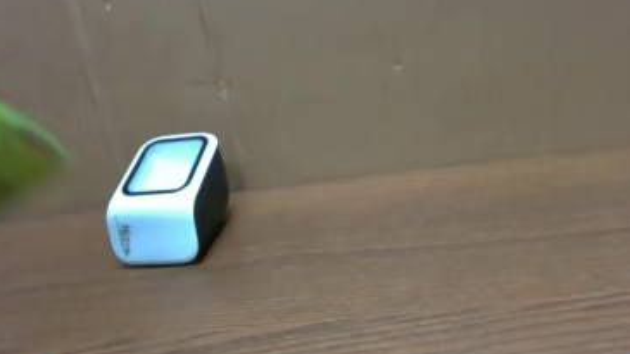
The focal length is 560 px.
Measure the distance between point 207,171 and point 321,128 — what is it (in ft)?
0.487

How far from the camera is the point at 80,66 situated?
2.081ft

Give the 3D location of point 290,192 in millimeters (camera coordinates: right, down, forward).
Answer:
(-26, 18, 635)

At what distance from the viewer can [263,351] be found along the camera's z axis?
39.2 centimetres

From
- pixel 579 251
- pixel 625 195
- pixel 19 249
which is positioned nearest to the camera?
pixel 579 251

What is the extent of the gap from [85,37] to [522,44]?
46.3 cm

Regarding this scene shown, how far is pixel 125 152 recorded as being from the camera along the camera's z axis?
2.197 ft

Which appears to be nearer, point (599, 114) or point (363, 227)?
point (363, 227)

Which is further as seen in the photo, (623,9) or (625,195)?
(623,9)

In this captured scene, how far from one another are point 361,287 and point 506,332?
0.120m

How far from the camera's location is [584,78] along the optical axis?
0.572 m

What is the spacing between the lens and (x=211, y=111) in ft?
2.090

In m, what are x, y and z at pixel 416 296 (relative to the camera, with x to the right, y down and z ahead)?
(0.077, 0.090, 0.416)

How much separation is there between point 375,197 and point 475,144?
133 millimetres

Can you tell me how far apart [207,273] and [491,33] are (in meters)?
0.366

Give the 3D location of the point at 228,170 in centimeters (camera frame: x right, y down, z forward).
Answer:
(-10.0, -0.8, 66.3)

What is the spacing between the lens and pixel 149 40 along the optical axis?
24.15 inches

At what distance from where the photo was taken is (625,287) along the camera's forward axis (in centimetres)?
37.8

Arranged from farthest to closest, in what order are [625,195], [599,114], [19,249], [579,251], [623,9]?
[19,249], [599,114], [623,9], [625,195], [579,251]

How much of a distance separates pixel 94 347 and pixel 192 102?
0.295m

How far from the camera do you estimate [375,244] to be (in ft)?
1.630

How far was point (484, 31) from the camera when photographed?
566mm

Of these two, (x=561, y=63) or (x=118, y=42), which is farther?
(x=118, y=42)
